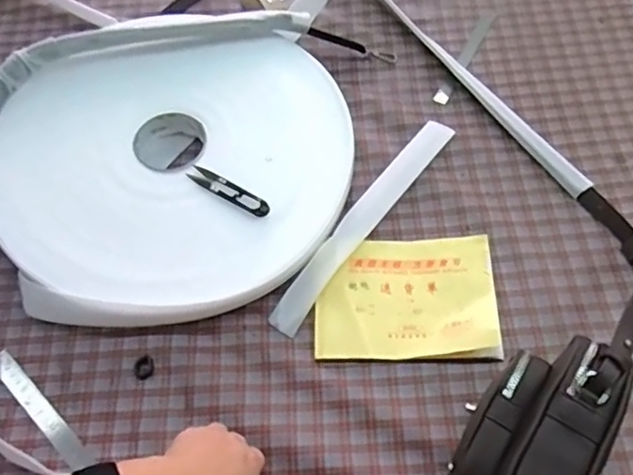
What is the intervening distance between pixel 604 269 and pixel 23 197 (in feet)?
2.037

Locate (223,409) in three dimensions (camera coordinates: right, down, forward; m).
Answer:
(-0.086, 0.159, 0.569)

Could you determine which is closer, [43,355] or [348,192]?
[43,355]

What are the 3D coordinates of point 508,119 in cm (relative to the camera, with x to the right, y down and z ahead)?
(22.9, -14.0, 73.3)

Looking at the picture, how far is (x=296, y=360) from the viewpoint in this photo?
23.31 inches

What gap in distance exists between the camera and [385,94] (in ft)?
2.485

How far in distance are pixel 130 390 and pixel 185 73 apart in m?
0.381

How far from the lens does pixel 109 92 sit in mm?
730

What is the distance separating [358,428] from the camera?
22.01 inches

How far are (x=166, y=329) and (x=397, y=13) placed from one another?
52.0 centimetres

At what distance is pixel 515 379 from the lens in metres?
0.460

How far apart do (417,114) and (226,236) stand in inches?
11.23

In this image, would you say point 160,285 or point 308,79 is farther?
point 308,79

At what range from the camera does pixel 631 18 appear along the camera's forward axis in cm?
80.1

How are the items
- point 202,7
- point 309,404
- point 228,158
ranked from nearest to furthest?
point 309,404, point 228,158, point 202,7

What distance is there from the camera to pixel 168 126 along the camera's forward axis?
0.711 meters

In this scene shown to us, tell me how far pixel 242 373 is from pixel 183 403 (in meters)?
0.061

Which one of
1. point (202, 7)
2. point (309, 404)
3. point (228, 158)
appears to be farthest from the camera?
point (202, 7)

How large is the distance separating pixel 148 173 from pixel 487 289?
0.382 meters

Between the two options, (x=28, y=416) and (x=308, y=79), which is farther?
(x=308, y=79)

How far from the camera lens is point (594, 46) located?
30.96 inches

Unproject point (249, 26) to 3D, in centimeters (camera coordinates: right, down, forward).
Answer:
(-8.2, -25.7, 75.1)

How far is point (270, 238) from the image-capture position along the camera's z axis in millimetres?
622
